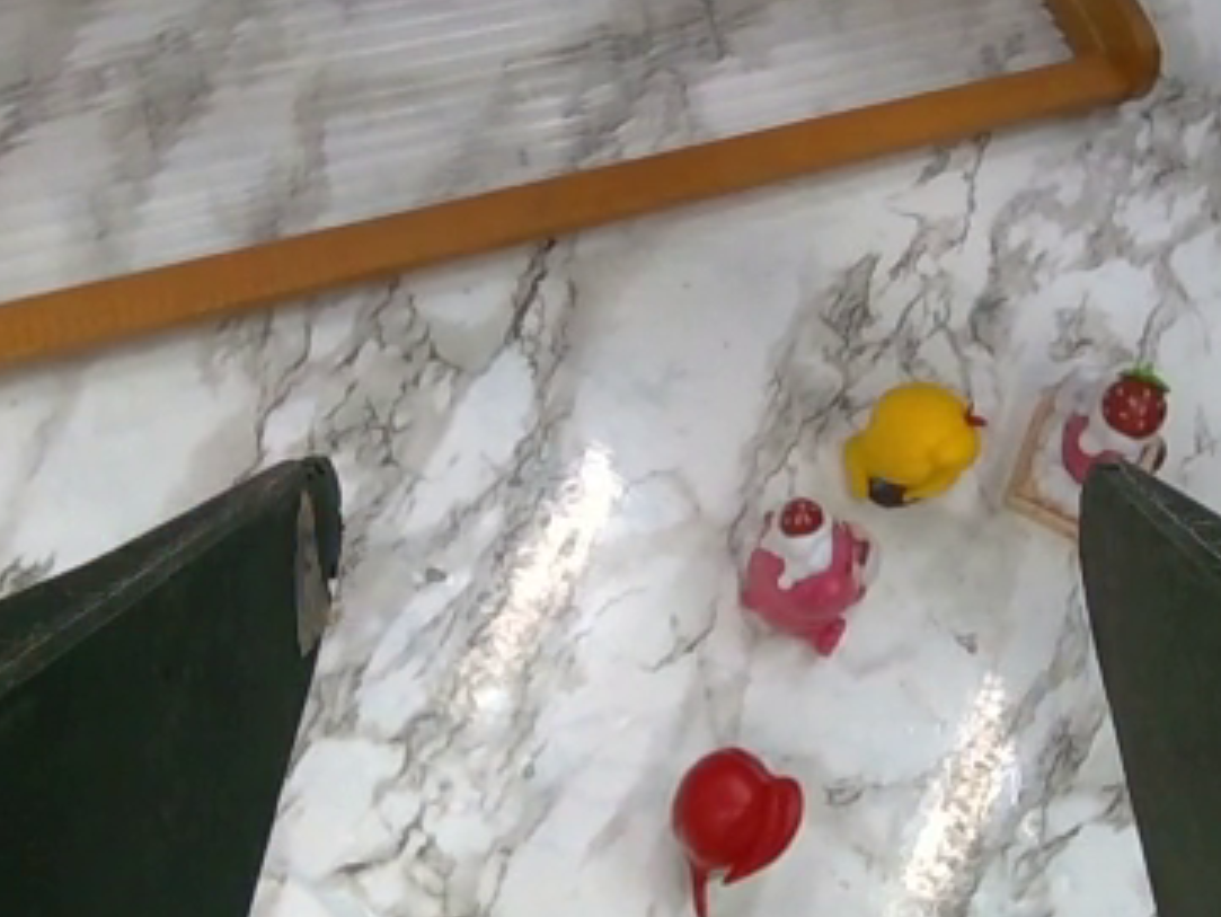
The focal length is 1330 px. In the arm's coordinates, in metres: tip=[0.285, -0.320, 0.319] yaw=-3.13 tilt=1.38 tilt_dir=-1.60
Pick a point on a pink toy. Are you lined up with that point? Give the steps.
Pink toy: at (810, 566)
Going straight down, the gripper lands at: (545, 848)
Gap right in the picture ≈ 0.071 m
Gap up in the picture ≈ 0.075 m
Picture right, in the arm's axes = (cos(yaw), sin(yaw)) = (cos(-3.13), sin(-3.13)) = (-1.000, -0.012)
Picture up, in the arm's axes = (-sin(yaw), cos(yaw)) = (0.012, -1.000)
Move = gap right * picture right + gap up * picture up = 0.071 * (-1.000, -0.012) + 0.075 * (0.012, -1.000) = (-0.070, -0.076) m
New position = tip + move = (0.285, -0.320) + (-0.070, -0.076) = (0.215, -0.396) m
Distance to move = sqrt((-0.070)^2 + (-0.076)^2) = 0.103 m
Lined up (within 0.02 m)? 0.103 >= 0.02, so no
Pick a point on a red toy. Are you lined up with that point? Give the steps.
Red toy: at (732, 820)
Going straight down, the gripper lands at: (545, 848)
Gap right in the picture ≈ 0.050 m
Gap up in the picture ≈ 0.002 m
Picture right, in the arm's axes = (cos(yaw), sin(yaw)) = (cos(-3.13), sin(-3.13)) = (-1.000, -0.012)
Picture up, in the arm's axes = (-sin(yaw), cos(yaw)) = (0.012, -1.000)
Move = gap right * picture right + gap up * picture up = 0.050 * (-1.000, -0.012) + 0.002 * (0.012, -1.000) = (-0.050, -0.003) m
New position = tip + move = (0.285, -0.320) + (-0.050, -0.003) = (0.235, -0.323) m
Distance to move = sqrt((-0.050)^2 + (-0.003)^2) = 0.050 m
Lined up (within 0.02 m)? 0.050 >= 0.02, so no
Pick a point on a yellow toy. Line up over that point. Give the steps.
Yellow toy: at (914, 451)
Going straight down, the gripper lands at: (545, 848)
Gap right in the picture ≈ 0.108 m
Gap up in the picture ≈ 0.119 m
Picture right, in the arm's axes = (cos(yaw), sin(yaw)) = (cos(-3.13), sin(-3.13)) = (-1.000, -0.012)
Picture up, in the arm's axes = (-sin(yaw), cos(yaw)) = (0.012, -1.000)
Move = gap right * picture right + gap up * picture up = 0.108 * (-1.000, -0.012) + 0.119 * (0.012, -1.000) = (-0.107, -0.120) m
New position = tip + move = (0.285, -0.320) + (-0.107, -0.120) = (0.178, -0.440) m
Distance to move = sqrt((-0.107)^2 + (-0.120)^2) = 0.161 m
Lined up to begin with (within 0.02 m)? 0.161 >= 0.02, so no
